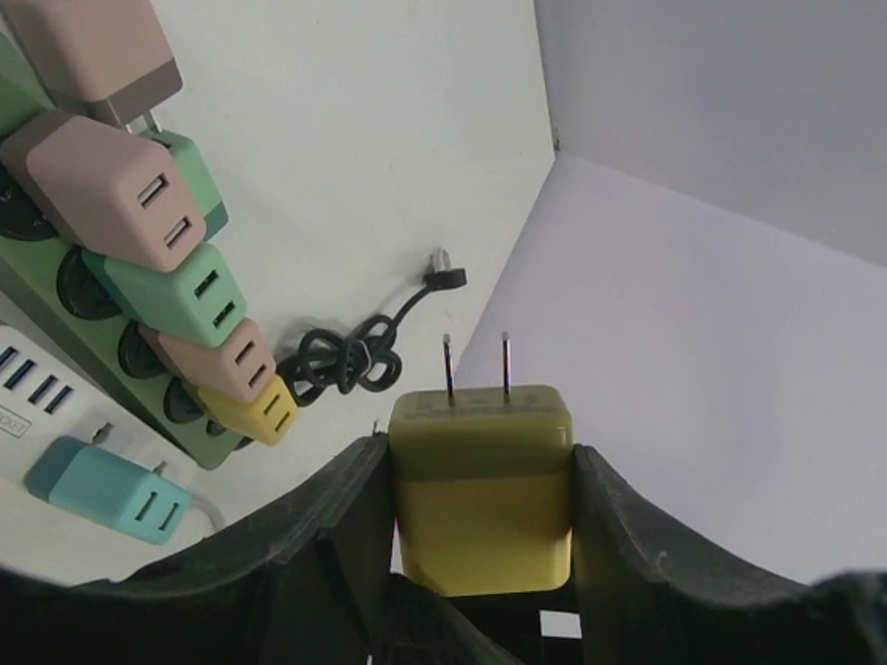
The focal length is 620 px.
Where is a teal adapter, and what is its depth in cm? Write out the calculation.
Position in the image: (126, 489)
Opposite edges: (92, 521), (122, 458)
Apparent size = sqrt((122 - 92)**2 + (521 - 458)**2) = 70 px
Real size ~ 2.6 cm
Depth = focal length * real size / apparent size = 620 * 2.6 / 70 = 23.0 cm
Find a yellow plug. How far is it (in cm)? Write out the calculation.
Position in the image: (481, 489)
Opposite edges: (394, 469), (570, 460)
Apparent size = sqrt((570 - 394)**2 + (469 - 460)**2) = 176 px
Real size ~ 3.8 cm
Depth = focal length * real size / apparent size = 620 * 3.8 / 176 = 13.4 cm
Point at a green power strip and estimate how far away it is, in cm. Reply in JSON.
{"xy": [55, 308], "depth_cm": 23.1}
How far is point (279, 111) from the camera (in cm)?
33.5
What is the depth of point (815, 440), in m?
0.783
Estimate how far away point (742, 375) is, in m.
0.812
